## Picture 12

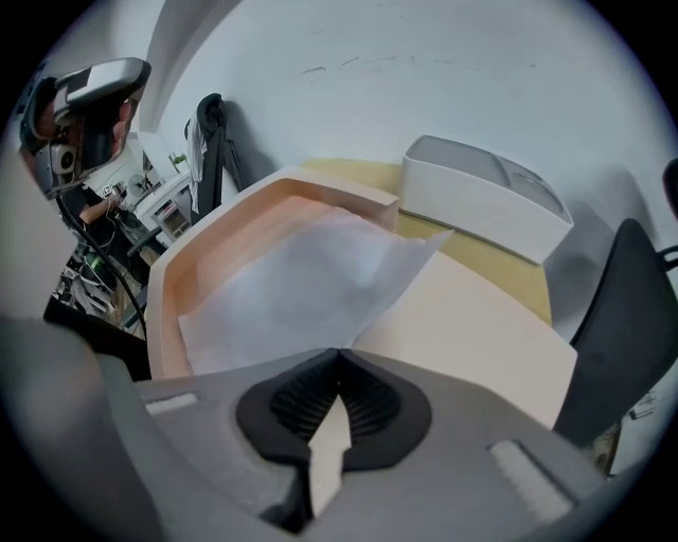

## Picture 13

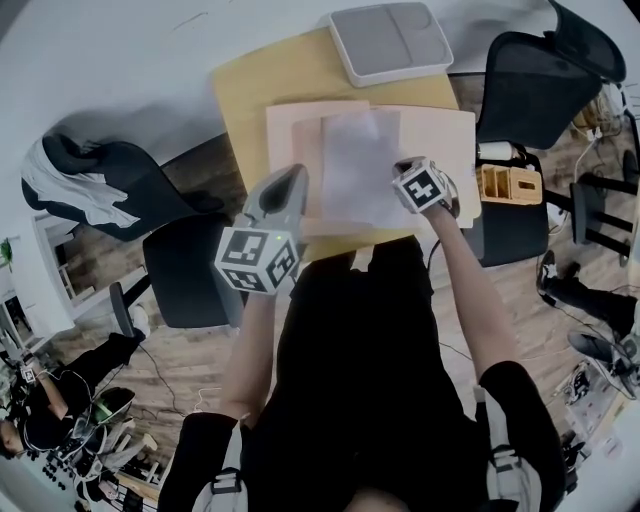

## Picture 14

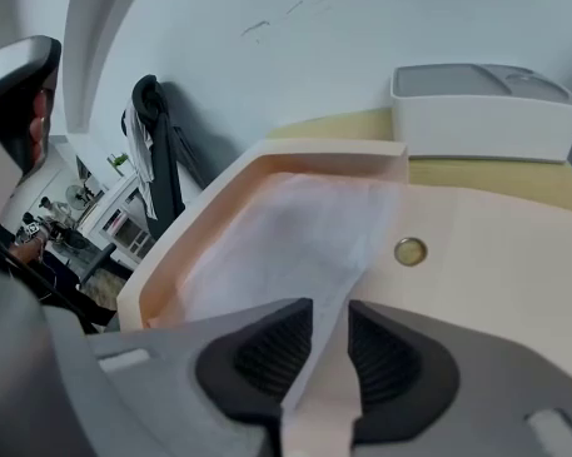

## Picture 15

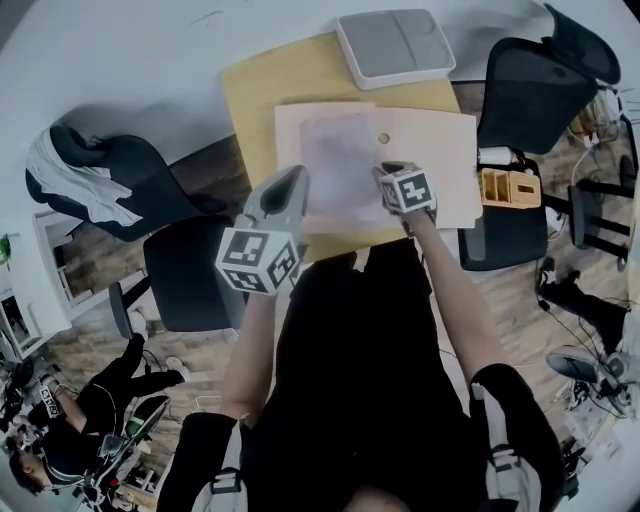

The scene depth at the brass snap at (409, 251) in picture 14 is 147 mm.
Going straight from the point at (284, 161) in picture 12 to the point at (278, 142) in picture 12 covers 76 mm.
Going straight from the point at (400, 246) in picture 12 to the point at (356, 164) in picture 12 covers 318 mm.
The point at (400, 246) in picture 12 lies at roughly 199 mm from the camera.
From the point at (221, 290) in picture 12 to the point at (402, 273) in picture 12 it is 241 mm.
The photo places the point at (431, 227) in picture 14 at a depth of 146 mm.
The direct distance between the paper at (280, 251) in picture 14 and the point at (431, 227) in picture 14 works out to 161 mm.
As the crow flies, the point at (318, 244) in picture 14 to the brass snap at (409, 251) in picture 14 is 93 mm.
